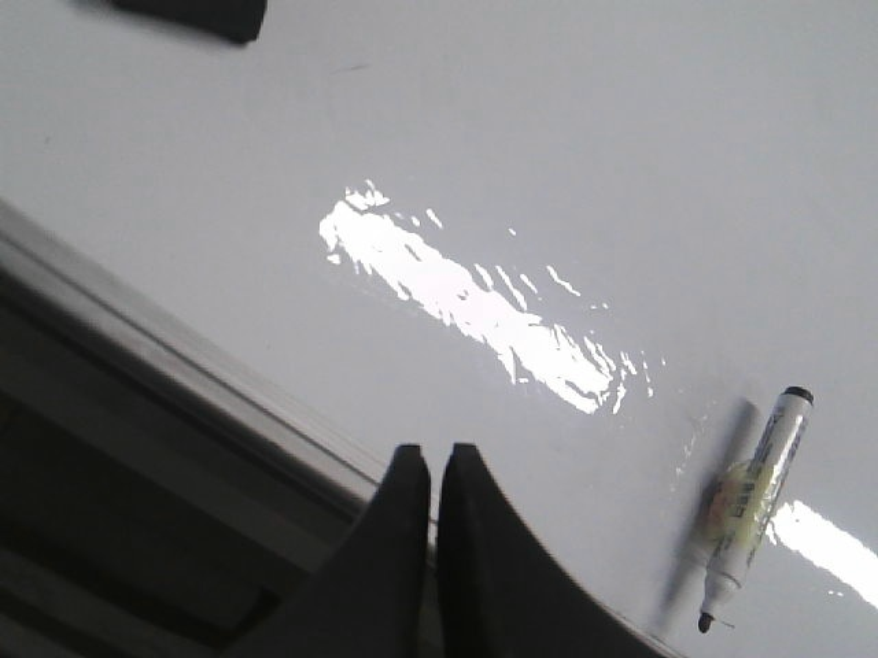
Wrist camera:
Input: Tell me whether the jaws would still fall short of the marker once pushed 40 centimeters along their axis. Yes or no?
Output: No.
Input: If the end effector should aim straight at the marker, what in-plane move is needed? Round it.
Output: Right by 15 centimeters and down by 13 centimeters.
